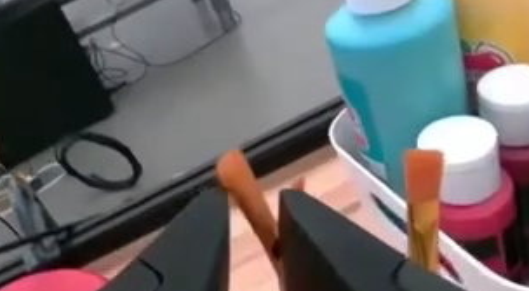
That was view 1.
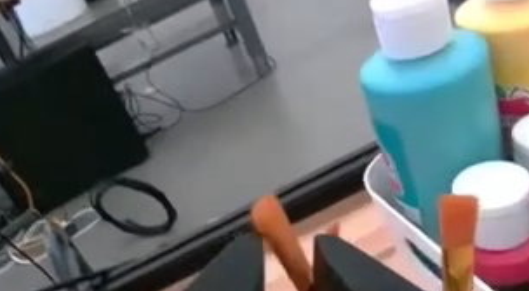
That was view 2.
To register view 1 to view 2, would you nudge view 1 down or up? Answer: Down
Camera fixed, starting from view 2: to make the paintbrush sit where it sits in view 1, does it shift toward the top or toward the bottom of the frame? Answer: Toward the top
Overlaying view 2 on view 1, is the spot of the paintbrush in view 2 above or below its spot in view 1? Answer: Below
